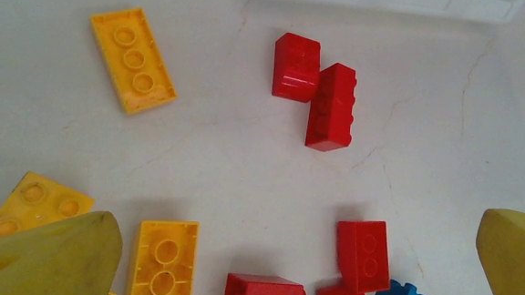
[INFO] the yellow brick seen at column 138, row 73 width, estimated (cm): 3.1
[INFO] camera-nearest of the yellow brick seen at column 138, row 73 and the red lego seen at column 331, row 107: yellow brick
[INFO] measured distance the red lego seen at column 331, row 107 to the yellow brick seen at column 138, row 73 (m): 0.134
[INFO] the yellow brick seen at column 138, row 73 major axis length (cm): 6.4
